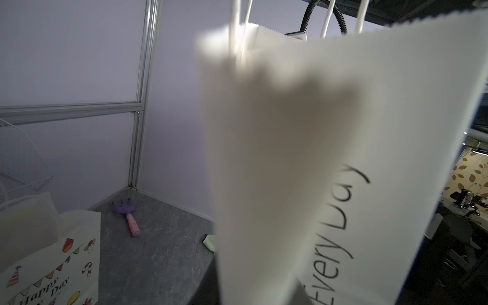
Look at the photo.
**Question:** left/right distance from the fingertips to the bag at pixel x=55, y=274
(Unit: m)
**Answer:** left 0.349

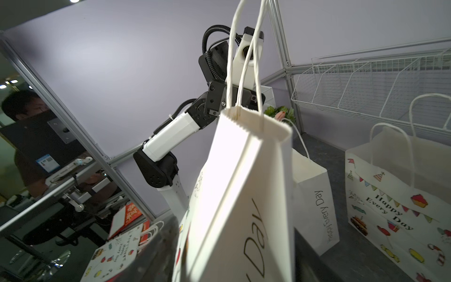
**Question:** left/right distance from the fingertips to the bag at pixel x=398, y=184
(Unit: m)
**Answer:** right 0.329

